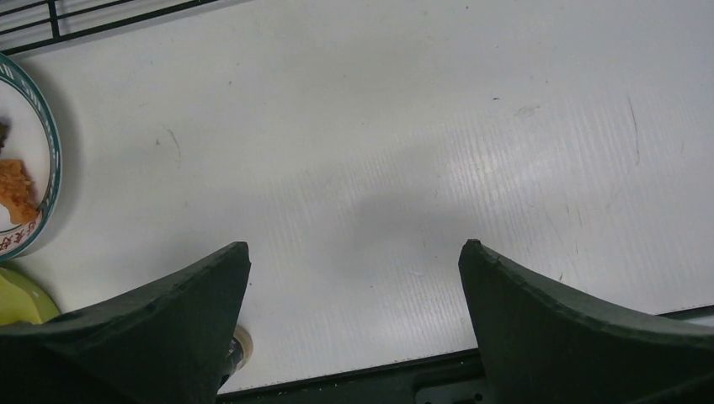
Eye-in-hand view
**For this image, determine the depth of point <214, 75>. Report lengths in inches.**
Looks like 12.1 inches.

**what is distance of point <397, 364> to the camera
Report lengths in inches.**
Close to 11.7 inches.

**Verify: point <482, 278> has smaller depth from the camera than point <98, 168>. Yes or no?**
yes

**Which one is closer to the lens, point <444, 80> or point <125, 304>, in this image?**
Point <125, 304> is the nearer one.

